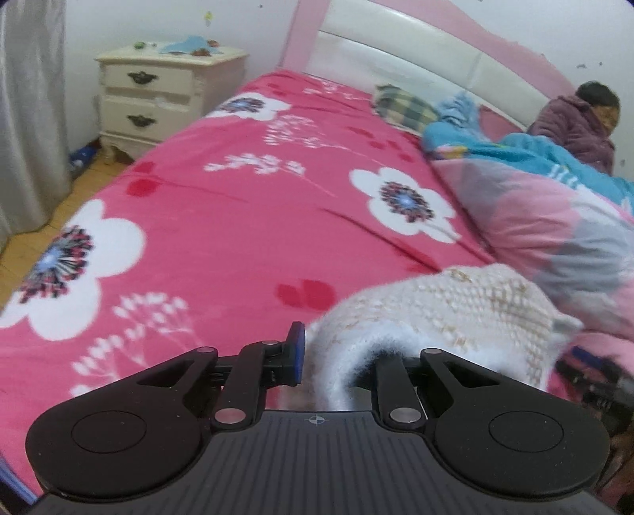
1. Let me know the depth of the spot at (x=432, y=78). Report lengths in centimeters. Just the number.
95.2
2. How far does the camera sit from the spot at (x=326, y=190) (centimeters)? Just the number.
51.5
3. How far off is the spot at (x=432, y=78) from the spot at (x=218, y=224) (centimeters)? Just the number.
104.6
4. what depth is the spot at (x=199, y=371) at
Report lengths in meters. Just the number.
0.078
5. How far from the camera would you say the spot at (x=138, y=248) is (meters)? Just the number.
0.312
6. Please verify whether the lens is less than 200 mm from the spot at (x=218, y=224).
no
